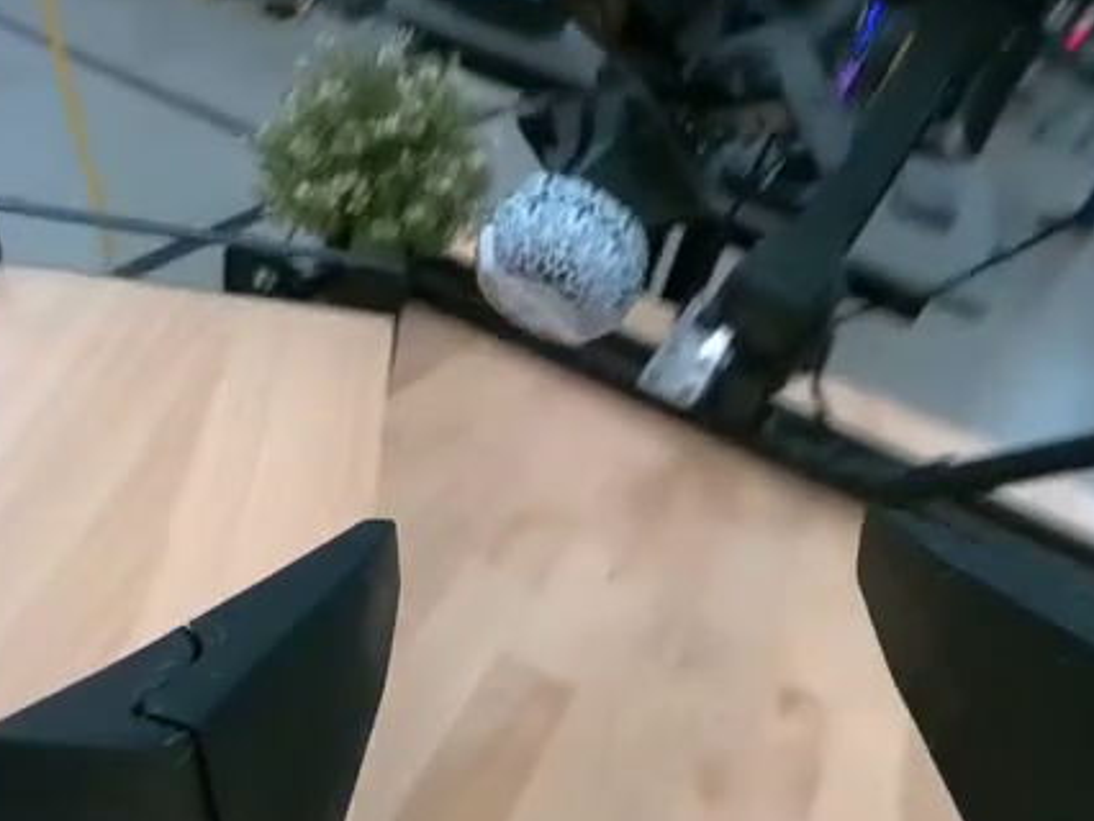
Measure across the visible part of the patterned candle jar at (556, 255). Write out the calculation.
Real span ≈ 6.4 cm
Edges: (489, 222), (638, 296)
Apparent span = √((638 - 489)² + (296 - 222)²) = 166 px
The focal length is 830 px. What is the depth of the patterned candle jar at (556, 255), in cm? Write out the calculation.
Distance from the camera = focal length · real span / apparent span = 830 · 6.4 / 166 = 32.0 cm
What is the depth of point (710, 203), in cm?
33.4
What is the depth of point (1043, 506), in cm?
71.6
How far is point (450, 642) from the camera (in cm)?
48.0
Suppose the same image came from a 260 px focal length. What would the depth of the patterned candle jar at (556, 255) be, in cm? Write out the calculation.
Distance from the camera = focal length · real span / apparent span = 260 · 6.4 / 166 = 10.0 cm
